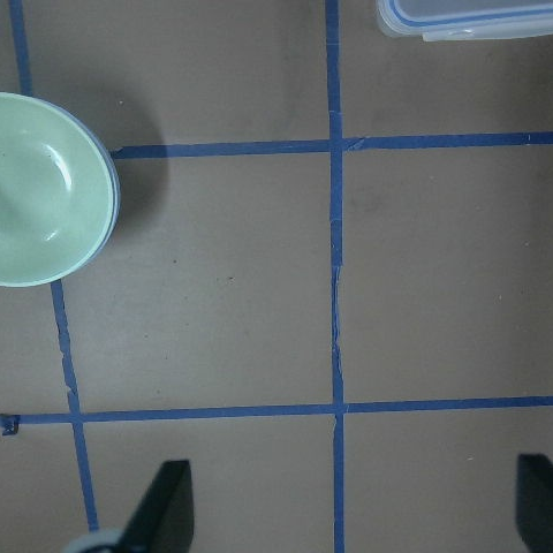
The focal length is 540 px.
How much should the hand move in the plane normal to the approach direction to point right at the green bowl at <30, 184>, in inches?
Left: 9.4 in, then up: 4.0 in.
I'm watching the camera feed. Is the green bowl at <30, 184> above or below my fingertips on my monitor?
Above.
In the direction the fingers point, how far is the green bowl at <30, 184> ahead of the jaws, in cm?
Roughly 28.5 cm.
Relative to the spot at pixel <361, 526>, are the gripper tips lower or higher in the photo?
Higher.
